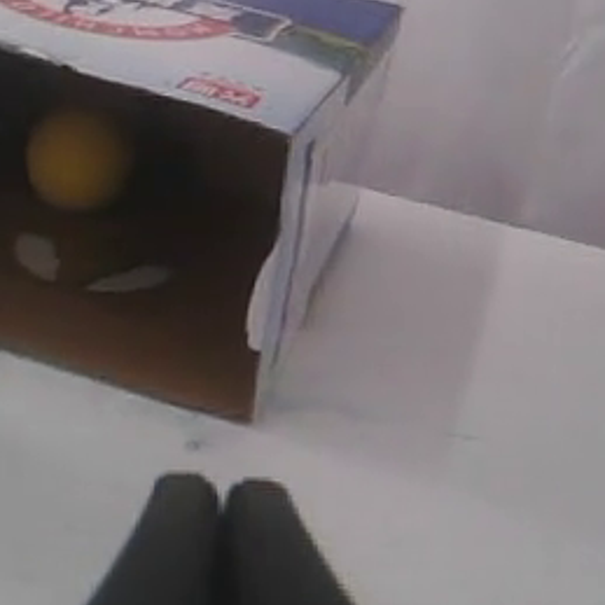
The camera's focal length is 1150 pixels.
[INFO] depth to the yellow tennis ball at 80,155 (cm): 61.8
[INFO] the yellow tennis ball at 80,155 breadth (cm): 5.7
